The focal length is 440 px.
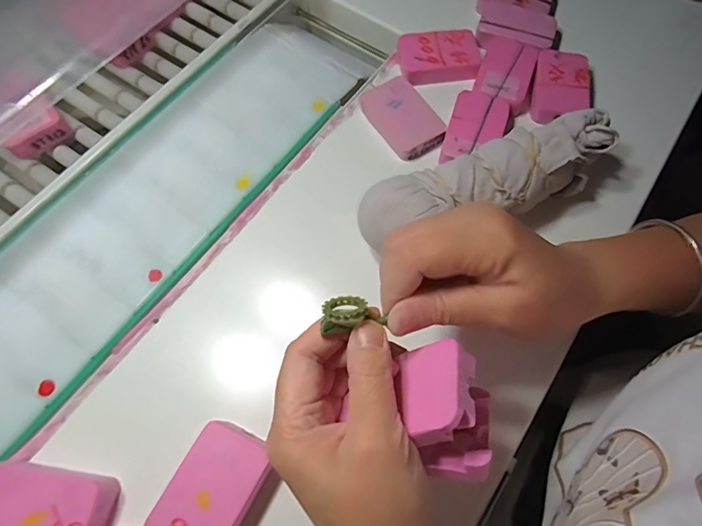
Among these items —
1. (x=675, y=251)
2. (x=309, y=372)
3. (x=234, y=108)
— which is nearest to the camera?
(x=309, y=372)

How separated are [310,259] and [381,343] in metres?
0.638

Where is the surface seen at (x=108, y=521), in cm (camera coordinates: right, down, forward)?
(-14.4, 15.5, 28.0)

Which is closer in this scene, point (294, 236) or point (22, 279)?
point (22, 279)

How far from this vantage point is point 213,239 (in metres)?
0.351

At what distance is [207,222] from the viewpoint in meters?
0.352

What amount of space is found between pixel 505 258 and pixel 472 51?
0.276 meters

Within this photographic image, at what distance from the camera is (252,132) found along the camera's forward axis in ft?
1.238

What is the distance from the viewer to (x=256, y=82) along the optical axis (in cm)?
39.6

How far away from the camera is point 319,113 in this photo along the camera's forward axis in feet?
1.270

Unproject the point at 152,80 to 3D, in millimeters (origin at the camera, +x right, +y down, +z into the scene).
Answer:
(-179, -166, 421)

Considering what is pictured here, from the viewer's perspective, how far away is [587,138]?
312 mm

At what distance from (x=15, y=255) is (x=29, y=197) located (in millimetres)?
61

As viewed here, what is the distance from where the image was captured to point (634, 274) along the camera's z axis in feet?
0.771

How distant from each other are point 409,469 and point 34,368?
0.878 ft

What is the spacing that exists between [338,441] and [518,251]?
0.392 ft

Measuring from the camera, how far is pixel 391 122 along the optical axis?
1.228 ft

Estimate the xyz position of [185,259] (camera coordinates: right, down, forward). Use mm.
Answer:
(-122, -2, 343)

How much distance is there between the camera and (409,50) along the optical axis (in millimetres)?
399

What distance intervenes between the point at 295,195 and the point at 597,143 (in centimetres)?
56.1

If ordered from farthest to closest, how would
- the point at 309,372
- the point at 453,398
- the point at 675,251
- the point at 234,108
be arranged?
the point at 234,108 → the point at 675,251 → the point at 309,372 → the point at 453,398

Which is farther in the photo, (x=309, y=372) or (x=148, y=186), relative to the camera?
(x=148, y=186)

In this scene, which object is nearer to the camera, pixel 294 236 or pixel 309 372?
pixel 309 372
